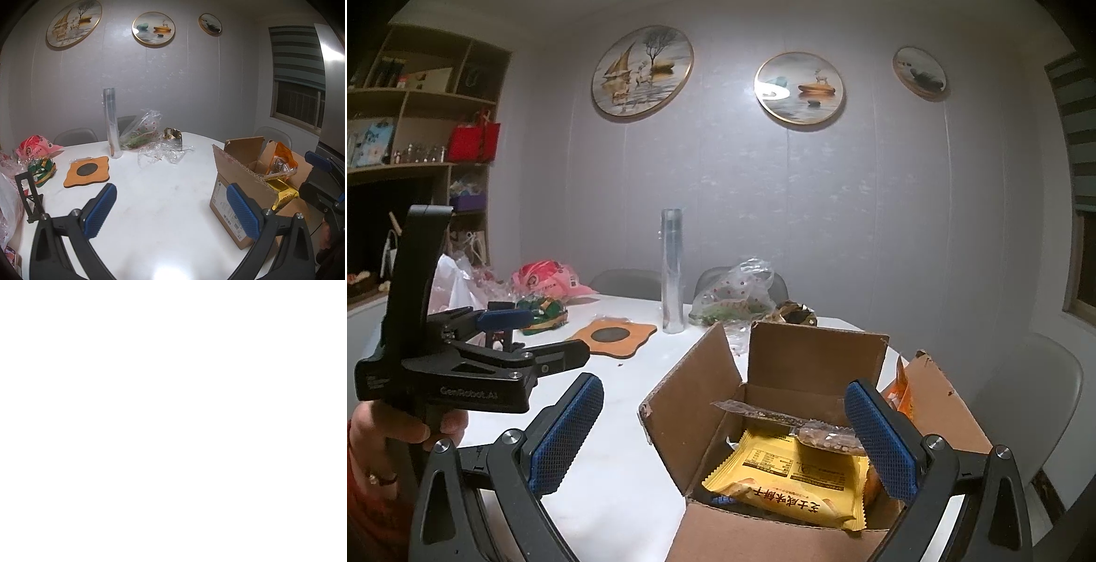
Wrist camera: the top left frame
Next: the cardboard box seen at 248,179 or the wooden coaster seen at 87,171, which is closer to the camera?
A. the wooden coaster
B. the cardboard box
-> B
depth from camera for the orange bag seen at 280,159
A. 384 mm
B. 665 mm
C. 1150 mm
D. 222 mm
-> D
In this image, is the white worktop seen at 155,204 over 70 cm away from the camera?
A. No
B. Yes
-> A
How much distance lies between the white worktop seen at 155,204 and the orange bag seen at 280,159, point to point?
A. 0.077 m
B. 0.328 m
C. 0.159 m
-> B
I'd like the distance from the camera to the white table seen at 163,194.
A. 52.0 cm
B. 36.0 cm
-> B
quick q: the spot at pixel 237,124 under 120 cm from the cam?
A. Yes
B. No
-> B
